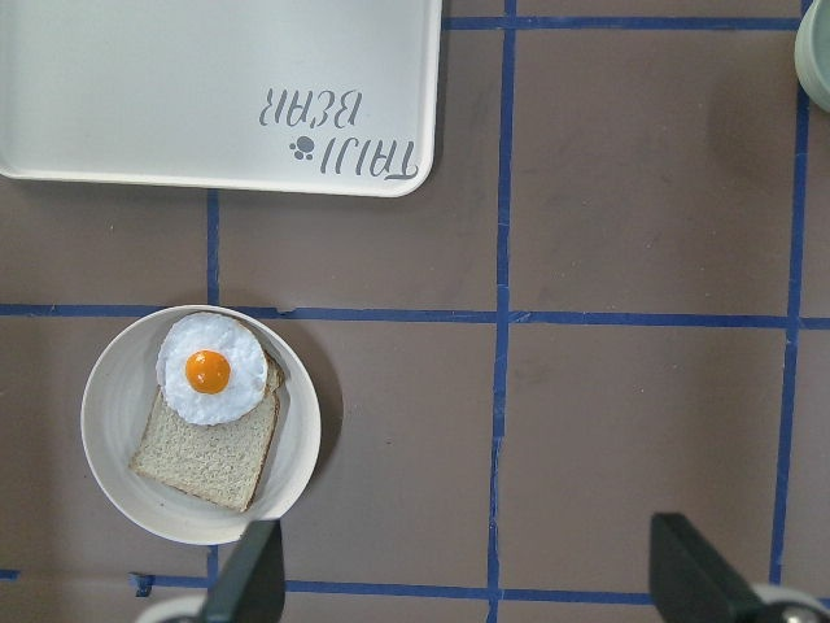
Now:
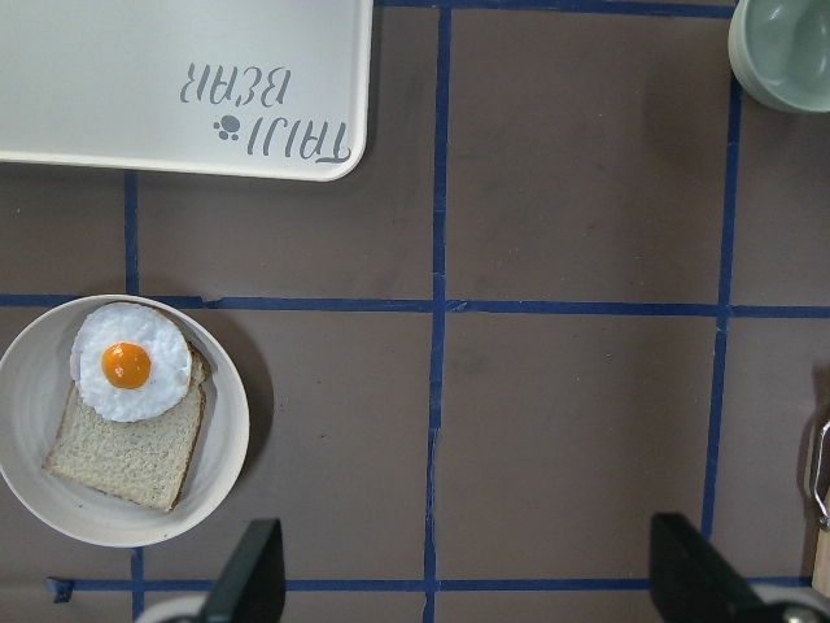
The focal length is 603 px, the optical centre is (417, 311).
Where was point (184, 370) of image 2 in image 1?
[261, 377]
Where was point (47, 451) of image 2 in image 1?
[133, 451]
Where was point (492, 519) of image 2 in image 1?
[555, 529]
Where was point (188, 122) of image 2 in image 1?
[266, 143]
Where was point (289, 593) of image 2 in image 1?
[356, 596]
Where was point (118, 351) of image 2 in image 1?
[201, 358]
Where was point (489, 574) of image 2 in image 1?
[552, 584]
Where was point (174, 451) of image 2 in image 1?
[249, 453]
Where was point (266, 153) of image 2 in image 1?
[338, 172]
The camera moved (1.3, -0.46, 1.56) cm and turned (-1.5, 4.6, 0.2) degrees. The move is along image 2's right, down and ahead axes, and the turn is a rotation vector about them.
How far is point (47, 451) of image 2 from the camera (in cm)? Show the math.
In image 1: (133, 451)
Lens distortion: small
Without the rotation = (133, 451) rotated by (1.5, -4.6, -0.2) degrees = (74, 441)
Shift in x = 74 - 47 = 27 px
Pixels from centre = 74 - 417 = -343 px
Depth = (focal length · move right - pixels from centre · move ahead) / shift = (603 · 1.3 - (-343) · 1.56) / 27 = (783.9 - (-535.08)) / 27 = 1318.98 / 27 = 48.9 cm
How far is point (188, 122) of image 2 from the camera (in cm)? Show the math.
In image 1: (266, 143)
Lens distortion: small
Without the rotation = (266, 143) rotated by (1.5, -4.6, -0.2) degrees = (211, 122)
Shift in x = 211 - 188 = 23 px
Pixels from centre = 211 - 417 = -206 px
Depth = (focal length · move right - pixels from centre · move ahead) / shift = (603 · 1.3 - (-206) · 1.56) / 23 = (783.9 - (-321.36)) / 23 = 1105.26 / 23 = 48.1 cm
